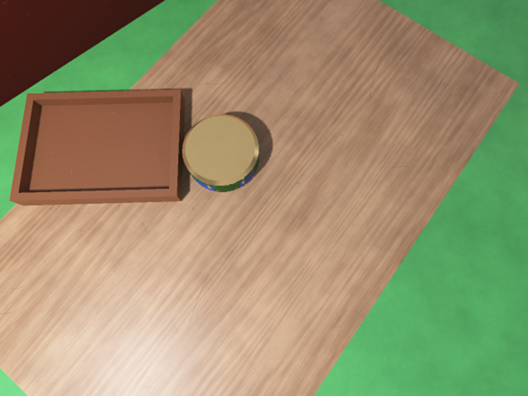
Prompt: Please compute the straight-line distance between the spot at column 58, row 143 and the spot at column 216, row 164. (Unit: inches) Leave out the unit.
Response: 7.7

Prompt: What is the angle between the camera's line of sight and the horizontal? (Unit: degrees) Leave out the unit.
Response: 75

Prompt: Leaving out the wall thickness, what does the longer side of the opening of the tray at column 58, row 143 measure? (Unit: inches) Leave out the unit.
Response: 6.5

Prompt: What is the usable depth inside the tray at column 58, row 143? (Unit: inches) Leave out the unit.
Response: 0.6

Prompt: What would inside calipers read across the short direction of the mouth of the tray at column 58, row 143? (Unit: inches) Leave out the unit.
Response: 4.5

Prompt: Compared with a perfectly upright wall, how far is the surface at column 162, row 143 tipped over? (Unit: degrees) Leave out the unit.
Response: 90

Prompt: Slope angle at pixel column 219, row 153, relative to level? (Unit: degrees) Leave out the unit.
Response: 0

